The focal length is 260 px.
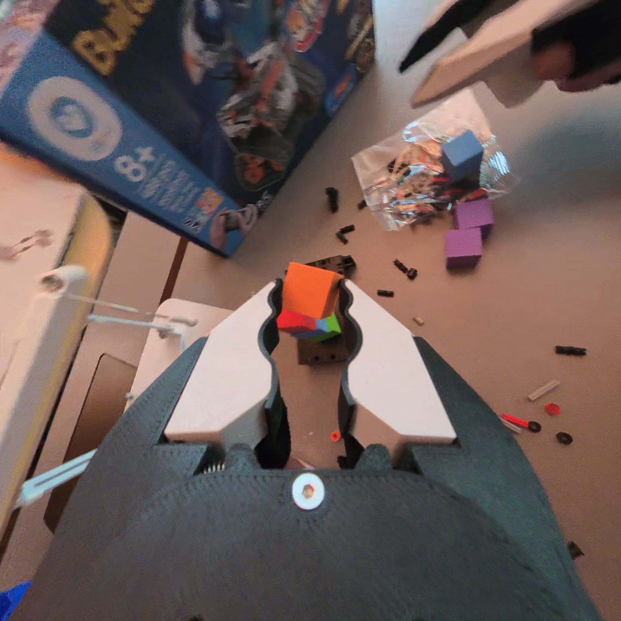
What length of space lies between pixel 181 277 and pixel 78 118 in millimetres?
229

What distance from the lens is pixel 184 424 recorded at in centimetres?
6.5

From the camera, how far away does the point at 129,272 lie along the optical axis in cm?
43.3

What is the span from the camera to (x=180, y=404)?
7.0 cm

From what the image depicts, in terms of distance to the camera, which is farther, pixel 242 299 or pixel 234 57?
pixel 242 299

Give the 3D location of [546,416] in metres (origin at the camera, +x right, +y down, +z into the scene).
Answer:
(0.177, 0.079, 0.196)

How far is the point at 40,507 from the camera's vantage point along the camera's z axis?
394 millimetres

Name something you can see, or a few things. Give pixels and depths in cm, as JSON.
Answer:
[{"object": "orange cube", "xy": [307, 294], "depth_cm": 13.7}, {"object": "bag", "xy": [420, 188], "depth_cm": 26.2}]

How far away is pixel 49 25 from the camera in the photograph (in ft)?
0.46

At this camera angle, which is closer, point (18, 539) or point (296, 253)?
point (296, 253)

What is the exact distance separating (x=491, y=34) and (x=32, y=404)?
35.6 centimetres

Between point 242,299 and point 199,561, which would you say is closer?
point 199,561

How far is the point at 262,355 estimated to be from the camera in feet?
0.28

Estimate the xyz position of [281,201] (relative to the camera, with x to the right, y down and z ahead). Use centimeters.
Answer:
(-3.7, -14.1, 33.8)

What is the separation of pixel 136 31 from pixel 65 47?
1.69 inches

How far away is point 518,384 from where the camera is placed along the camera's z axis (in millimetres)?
206

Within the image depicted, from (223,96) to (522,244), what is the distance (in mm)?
286

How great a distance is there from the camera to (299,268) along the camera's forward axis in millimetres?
138
